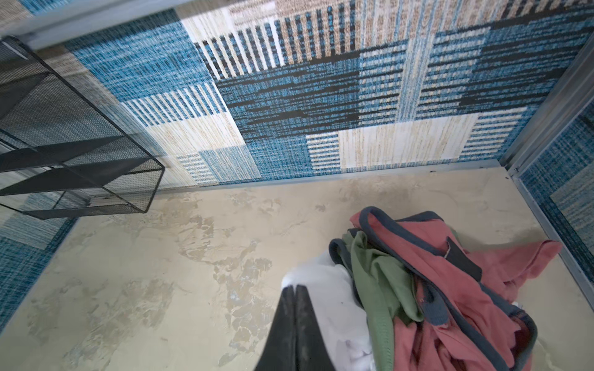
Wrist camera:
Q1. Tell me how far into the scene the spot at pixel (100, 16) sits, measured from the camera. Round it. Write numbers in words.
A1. Twenty-seven centimetres.

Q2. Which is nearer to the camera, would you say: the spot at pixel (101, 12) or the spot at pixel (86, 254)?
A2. The spot at pixel (101, 12).

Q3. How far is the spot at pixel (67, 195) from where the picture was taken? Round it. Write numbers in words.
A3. Fifty-eight centimetres.

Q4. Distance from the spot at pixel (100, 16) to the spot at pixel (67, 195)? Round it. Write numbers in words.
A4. Fifty-four centimetres.

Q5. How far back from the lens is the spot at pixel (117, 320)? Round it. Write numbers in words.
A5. Forty-three centimetres.

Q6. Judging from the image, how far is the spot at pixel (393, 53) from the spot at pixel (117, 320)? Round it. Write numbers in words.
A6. Seventy centimetres.

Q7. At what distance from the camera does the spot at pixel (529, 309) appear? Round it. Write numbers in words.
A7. Thirty centimetres.

